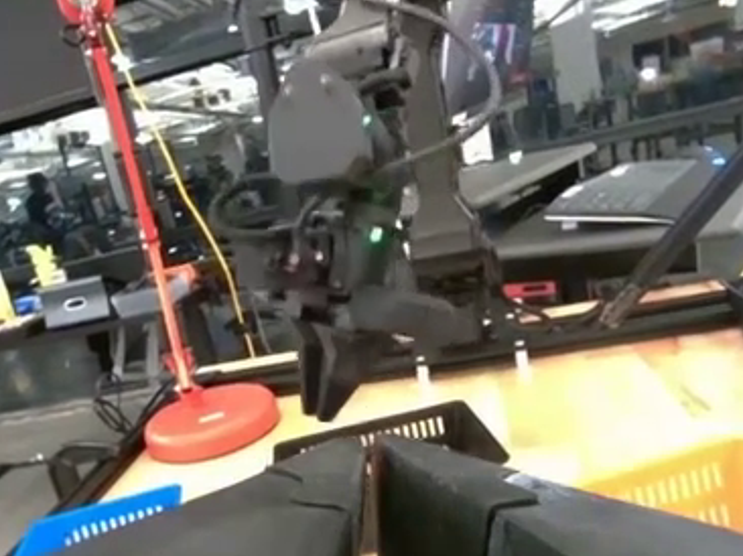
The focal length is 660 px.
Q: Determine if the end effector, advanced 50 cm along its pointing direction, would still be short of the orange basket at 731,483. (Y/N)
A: N
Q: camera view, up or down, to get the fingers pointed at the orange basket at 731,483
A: down
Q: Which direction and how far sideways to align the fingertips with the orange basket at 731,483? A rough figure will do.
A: 23 cm to the right
